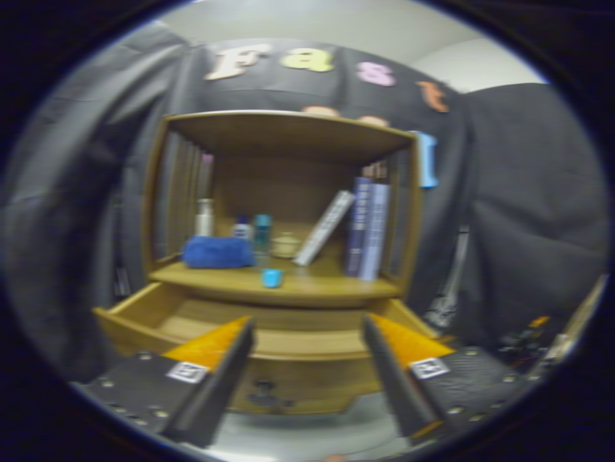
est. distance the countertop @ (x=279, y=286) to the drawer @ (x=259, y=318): 13 cm
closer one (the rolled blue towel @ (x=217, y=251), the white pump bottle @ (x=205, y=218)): the rolled blue towel
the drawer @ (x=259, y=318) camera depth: 44 cm
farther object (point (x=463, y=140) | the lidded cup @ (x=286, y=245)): point (x=463, y=140)
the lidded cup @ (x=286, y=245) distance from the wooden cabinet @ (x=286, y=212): 16 cm
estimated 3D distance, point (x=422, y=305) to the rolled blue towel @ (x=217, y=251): 111 cm
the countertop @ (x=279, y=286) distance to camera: 41 cm
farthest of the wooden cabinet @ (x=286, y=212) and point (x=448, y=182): point (x=448, y=182)
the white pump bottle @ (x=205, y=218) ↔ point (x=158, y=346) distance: 49 cm
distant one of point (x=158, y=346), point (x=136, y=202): point (x=136, y=202)
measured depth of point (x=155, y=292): 34 cm
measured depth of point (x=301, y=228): 73 cm
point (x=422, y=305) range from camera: 100 cm
